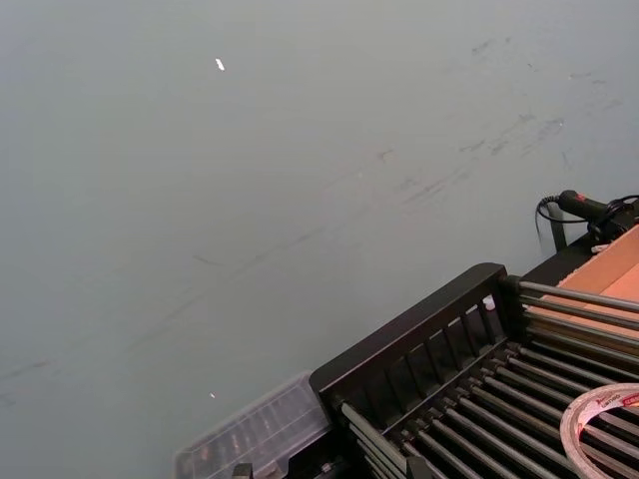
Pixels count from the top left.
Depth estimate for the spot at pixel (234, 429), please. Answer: 18.6 inches
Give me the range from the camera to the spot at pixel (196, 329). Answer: 17.7 inches
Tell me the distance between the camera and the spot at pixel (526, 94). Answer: 20.2 inches
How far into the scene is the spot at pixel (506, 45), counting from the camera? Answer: 18.7 inches
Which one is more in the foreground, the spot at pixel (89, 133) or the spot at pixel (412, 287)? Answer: the spot at pixel (89, 133)
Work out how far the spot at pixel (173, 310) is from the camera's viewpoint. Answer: 17.2 inches
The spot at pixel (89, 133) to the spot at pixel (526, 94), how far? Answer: 20.1 inches
